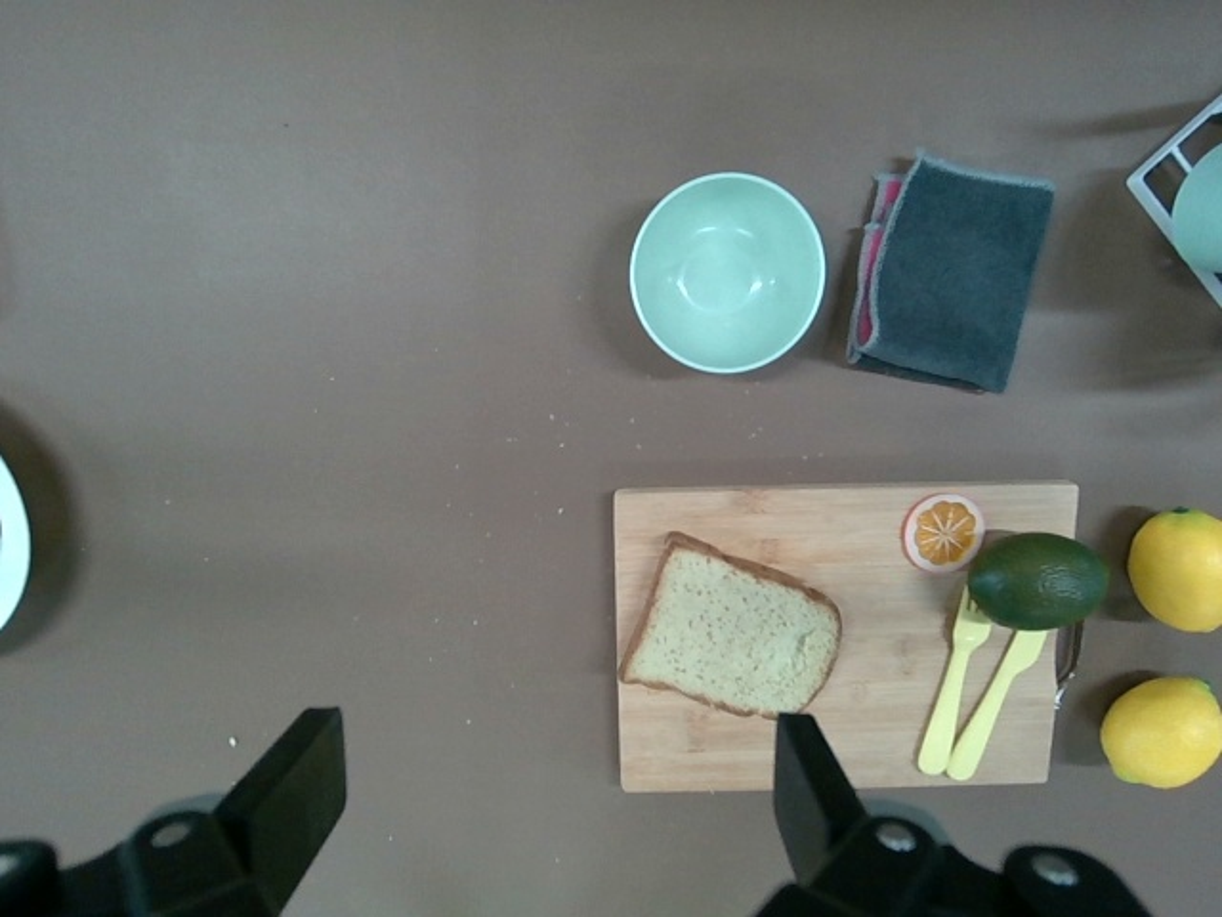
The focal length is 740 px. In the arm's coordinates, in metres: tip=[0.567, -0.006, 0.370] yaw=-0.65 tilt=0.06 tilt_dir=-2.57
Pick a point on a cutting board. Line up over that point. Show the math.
Cutting board: pixel (833, 535)
Going straight down, the gripper lands at: (605, 456)
Gap right in the image ~ 0.161 m
Gap up in the image ~ -0.057 m
Image right, in the arm's axes = (cos(yaw), sin(yaw)) = (cos(-0.65), sin(-0.65)) = (0.796, -0.605)
Image up, in the arm's axes = (-sin(yaw), cos(yaw)) = (0.605, 0.796)
Move = gap right * image right + gap up * image up = 0.161 * (0.796, -0.605) + (-0.057) * (0.605, 0.796) = (0.094, -0.143) m
New position = tip + move = (0.567, -0.006) + (0.094, -0.143) = (0.661, -0.149) m
Length of the move = sqrt(0.094**2 + (-0.143)**2) = 0.171 m
Lined up already (within 0.02 m)? 0.171 >= 0.02, so no
